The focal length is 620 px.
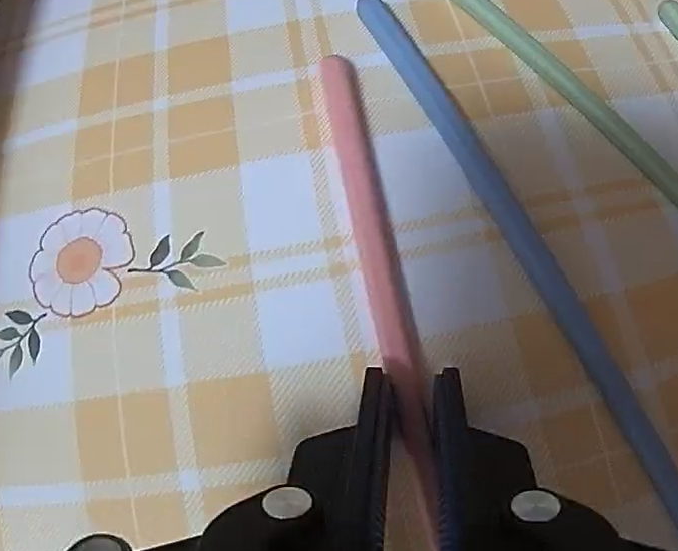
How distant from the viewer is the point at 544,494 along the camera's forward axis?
0.261 ft

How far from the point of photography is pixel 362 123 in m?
0.160

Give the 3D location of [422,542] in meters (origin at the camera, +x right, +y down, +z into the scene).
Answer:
(0.016, 0.056, 0.120)

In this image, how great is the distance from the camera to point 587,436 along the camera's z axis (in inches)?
4.93

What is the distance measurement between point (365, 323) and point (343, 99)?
0.063 m

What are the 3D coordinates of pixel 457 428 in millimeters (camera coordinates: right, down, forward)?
(19, 26, 101)

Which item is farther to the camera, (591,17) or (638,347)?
(591,17)

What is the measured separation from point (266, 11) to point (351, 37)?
0.098ft

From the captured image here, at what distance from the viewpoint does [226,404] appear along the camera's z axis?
0.135 m

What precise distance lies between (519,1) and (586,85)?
0.039 metres

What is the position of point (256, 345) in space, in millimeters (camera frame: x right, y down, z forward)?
(-19, 16, 139)

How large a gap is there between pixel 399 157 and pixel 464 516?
0.099 m

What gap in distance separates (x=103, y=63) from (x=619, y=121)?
0.156 metres

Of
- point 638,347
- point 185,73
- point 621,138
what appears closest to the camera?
point 638,347

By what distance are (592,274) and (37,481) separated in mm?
143

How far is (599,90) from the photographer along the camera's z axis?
0.522ft

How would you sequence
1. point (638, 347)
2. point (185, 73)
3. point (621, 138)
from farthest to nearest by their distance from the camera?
point (185, 73), point (621, 138), point (638, 347)

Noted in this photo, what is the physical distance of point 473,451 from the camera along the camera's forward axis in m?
0.093

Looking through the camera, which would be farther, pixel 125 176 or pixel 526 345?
pixel 125 176

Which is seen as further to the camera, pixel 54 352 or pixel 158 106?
pixel 158 106

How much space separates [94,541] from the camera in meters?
0.073

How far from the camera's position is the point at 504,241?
14.4 cm

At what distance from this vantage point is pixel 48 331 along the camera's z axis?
0.474ft
